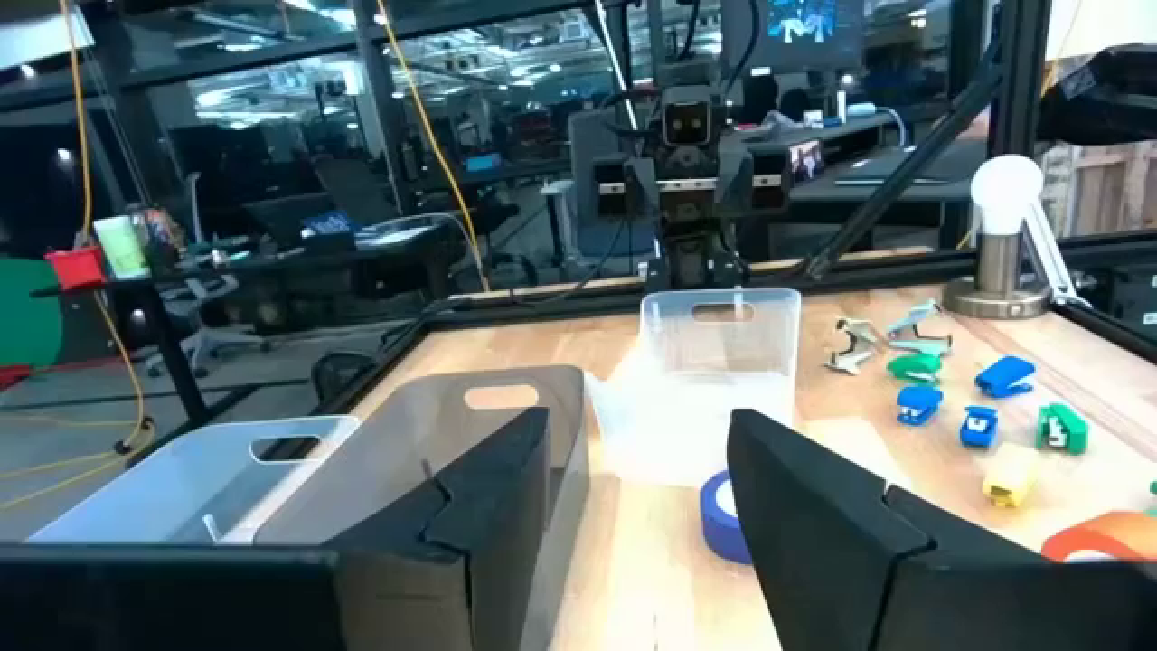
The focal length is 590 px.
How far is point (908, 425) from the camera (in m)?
0.455
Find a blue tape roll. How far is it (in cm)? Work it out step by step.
Location: (720, 523)
Opposite edges: (709, 479), (730, 559)
Apparent size = √((730 - 709)² + (559 - 479)²) = 83 px
True size ≈ 5.2 cm
Depth = focal length · true size / apparent size = 590 · 5.2 / 83 = 37.0 cm
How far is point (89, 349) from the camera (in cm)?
364.4
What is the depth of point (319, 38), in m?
3.307
